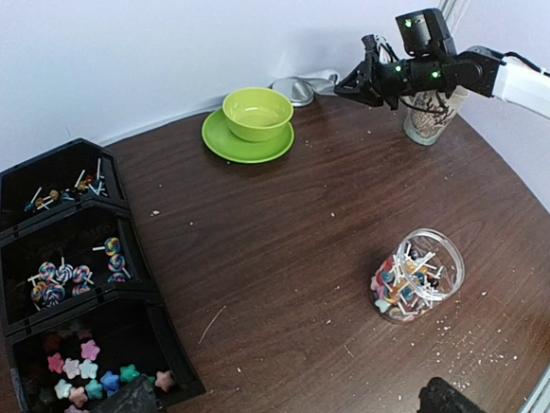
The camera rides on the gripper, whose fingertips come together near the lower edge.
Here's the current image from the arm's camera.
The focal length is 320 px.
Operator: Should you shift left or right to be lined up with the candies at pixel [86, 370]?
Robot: For the candies at pixel [86, 370], it's left.
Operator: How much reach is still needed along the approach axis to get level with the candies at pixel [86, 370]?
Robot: It's 13.1 cm.
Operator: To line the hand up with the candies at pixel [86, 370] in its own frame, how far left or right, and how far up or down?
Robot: It's 22.2 cm left and 16.6 cm down in the gripper's frame.
